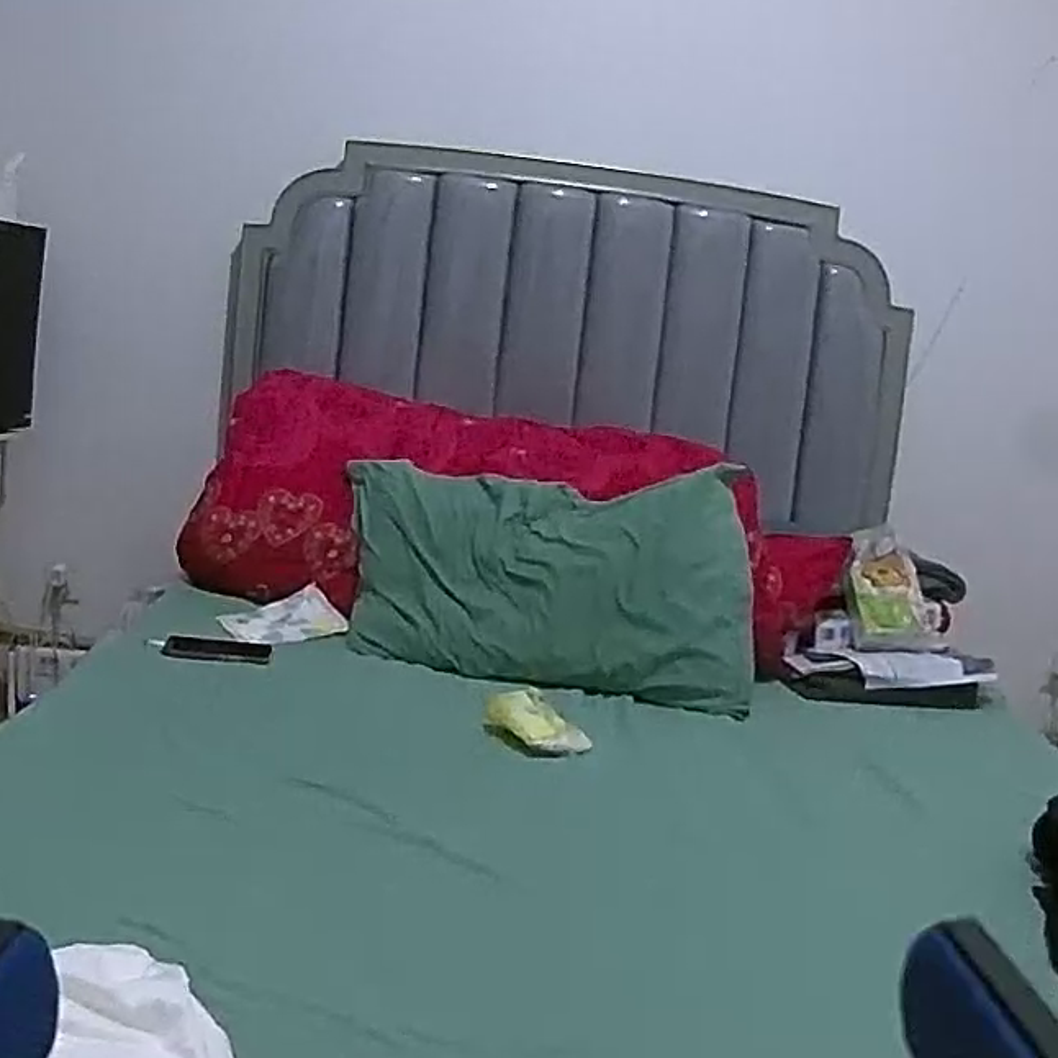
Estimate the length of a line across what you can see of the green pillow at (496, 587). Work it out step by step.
Actual size ≈ 60.7 cm
Opposite edges: (358, 584), (751, 594)
Apparent size = √((751 − 358)² + (594 − 584)²) = 393 px
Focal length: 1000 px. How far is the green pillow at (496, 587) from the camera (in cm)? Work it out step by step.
Distance from the camera = focal length × actual size ÷ apparent size = 1000 × 60.7 ÷ 393 = 154.5 cm
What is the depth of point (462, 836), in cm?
94.9
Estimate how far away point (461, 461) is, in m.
1.739
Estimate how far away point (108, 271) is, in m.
1.971
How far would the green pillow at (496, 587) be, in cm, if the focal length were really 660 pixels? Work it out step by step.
Distance from the camera = focal length × actual size ÷ apparent size = 660 × 60.7 ÷ 393 = 101.9 cm
